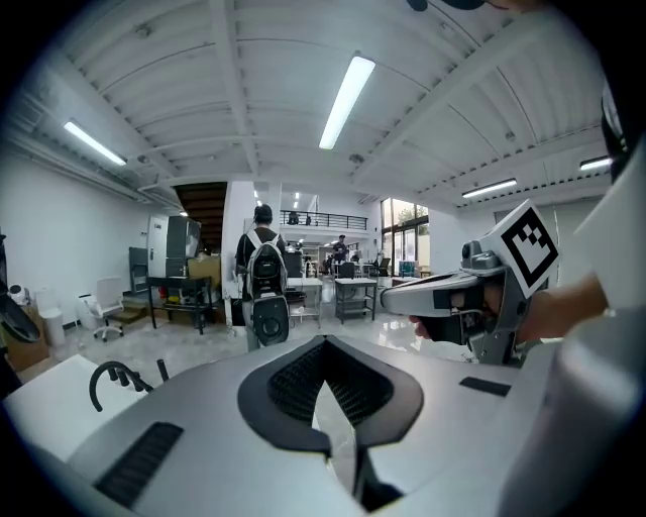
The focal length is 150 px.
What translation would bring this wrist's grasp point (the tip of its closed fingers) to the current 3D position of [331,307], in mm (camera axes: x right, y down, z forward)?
(216, 1119, 3497)

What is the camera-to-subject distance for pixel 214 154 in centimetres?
203.4

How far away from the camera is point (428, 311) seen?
12.1 cm

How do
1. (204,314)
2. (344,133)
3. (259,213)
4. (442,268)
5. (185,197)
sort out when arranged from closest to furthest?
(259,213), (344,133), (204,314), (185,197), (442,268)

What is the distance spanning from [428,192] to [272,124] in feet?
12.38

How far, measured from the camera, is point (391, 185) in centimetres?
326.3

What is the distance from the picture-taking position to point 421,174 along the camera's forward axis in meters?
2.64

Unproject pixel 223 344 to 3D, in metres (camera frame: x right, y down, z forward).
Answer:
(-1.367, 1.185, 1.731)

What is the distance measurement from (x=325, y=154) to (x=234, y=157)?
1.63 m

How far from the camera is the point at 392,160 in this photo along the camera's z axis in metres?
2.34

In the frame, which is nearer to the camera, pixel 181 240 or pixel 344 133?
pixel 344 133

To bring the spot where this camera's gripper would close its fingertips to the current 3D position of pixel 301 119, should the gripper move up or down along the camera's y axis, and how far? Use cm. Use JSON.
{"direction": "up", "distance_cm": 187.5}

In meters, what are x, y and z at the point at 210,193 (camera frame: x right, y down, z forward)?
(-2.554, -1.513, 2.862)

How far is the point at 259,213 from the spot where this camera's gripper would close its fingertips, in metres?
1.49

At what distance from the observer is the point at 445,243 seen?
4.48 metres

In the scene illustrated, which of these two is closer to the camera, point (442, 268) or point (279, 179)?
point (279, 179)

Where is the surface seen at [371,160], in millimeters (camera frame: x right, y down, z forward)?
(825, -1659, 2208)

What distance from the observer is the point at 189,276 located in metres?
2.22

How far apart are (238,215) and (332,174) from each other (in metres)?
2.25

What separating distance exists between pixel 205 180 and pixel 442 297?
3676 mm

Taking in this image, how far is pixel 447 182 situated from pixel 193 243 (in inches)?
225.53

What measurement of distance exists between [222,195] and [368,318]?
164.88 inches

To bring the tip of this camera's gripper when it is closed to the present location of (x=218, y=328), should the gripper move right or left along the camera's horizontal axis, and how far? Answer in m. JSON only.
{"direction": "left", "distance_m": 1.767}

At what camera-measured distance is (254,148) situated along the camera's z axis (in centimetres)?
205.7

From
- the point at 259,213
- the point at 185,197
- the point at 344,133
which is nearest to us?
the point at 259,213

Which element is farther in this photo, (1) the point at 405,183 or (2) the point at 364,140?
(1) the point at 405,183

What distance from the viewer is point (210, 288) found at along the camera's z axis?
2303mm
